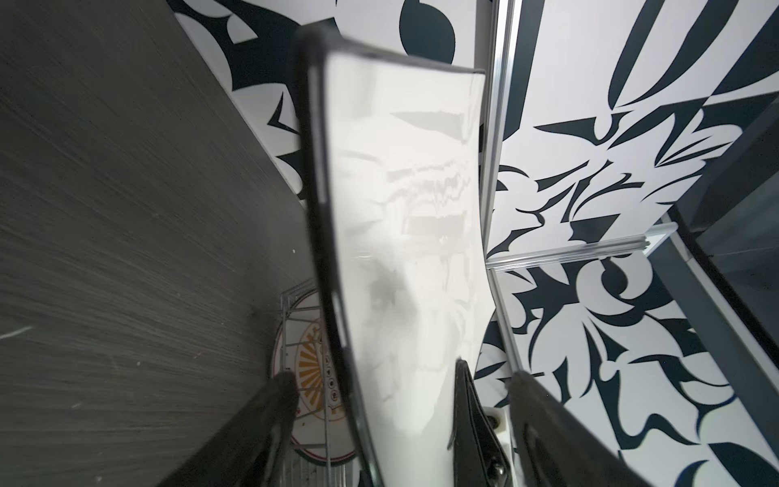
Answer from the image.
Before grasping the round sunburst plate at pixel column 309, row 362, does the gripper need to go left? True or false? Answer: True.
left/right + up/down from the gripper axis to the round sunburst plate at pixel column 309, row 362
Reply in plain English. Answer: Go 12.4 cm left and 23.8 cm down.
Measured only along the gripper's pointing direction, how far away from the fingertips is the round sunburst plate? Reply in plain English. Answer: That'd be 20.8 cm.
